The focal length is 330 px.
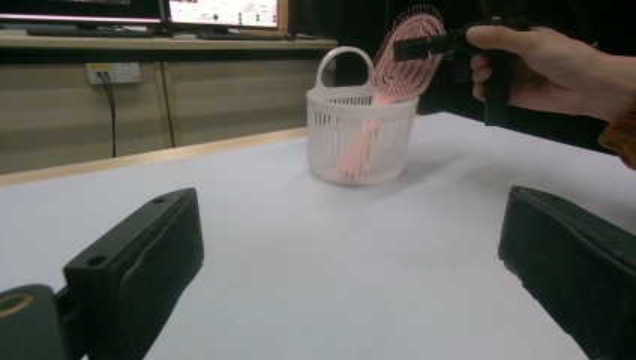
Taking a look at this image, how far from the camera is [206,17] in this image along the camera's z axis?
1632mm

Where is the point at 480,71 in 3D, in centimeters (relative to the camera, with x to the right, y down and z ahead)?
(17.9, -12.0, 35.7)

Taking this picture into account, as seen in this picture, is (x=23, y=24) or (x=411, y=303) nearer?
(x=411, y=303)

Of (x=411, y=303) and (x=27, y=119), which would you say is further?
(x=27, y=119)

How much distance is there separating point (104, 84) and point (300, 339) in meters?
1.362

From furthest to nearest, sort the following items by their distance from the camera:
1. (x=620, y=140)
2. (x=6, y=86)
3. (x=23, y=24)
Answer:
1. (x=23, y=24)
2. (x=6, y=86)
3. (x=620, y=140)

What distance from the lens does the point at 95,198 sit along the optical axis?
31.6cm

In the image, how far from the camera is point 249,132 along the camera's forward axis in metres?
1.673

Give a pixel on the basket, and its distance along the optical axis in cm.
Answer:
[360,138], 33.8 cm

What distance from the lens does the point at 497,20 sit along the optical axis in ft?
1.093

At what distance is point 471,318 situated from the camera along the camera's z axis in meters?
0.210

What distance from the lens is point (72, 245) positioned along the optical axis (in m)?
0.254

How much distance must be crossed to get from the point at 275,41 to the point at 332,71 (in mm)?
305

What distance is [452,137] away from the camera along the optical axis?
0.549m

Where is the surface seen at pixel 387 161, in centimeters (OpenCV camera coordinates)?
(7.7, -2.1, 36.7)

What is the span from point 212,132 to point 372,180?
4.433ft

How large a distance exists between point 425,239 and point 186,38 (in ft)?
4.881

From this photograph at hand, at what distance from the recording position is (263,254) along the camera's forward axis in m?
0.257
